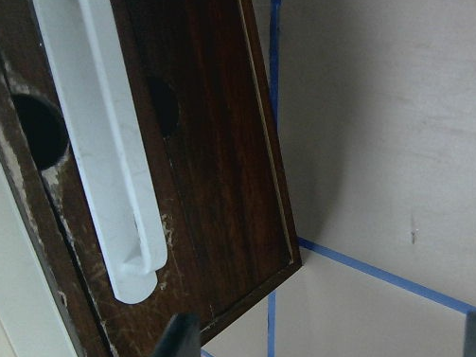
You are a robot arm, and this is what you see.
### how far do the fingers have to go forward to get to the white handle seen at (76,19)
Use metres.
about 0.087m

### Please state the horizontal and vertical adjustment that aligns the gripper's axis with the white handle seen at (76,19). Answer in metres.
0.126m to the left and 0.120m up

